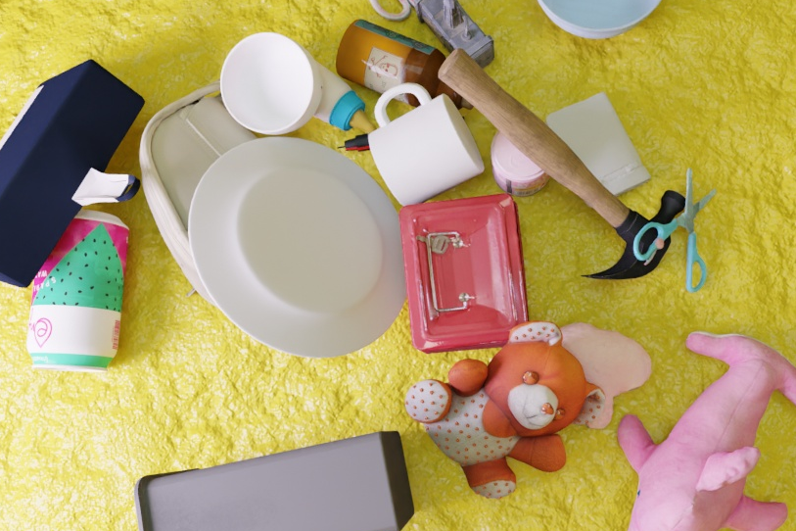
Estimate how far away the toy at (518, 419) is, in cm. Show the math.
Edges: (440, 450), (583, 369)
Real size ≈ 16.3 cm
Apparent size = √((583 − 440)² + (450 − 369)²) = 164 px
Focal length ≈ 900 px
Depth = focal length × real size / apparent size = 900 × 16.3 / 164 = 89.5 cm
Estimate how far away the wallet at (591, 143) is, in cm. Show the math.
Edges: (572, 104), (621, 194)
Real size ≈ 11.2 cm
Apparent size = √((621 − 572)² + (194 − 104)²) = 102 px
Depth = focal length × real size / apparent size = 900 × 11.2 / 102 = 98.8 cm
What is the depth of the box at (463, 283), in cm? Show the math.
Edges: (457, 198), (472, 349)
Real size ≈ 15.8 cm
Apparent size = √((472 − 457)² + (349 − 198)²) = 152 px
Depth = focal length × real size / apparent size = 900 × 15.8 / 152 = 93.6 cm
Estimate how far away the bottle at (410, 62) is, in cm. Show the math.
Edges: (337, 52), (469, 104)
Real size ≈ 15.6 cm
Apparent size = √((469 − 337)² + (104 − 52)²) = 142 px
Depth = focal length × real size / apparent size = 900 × 15.6 / 142 = 98.9 cm
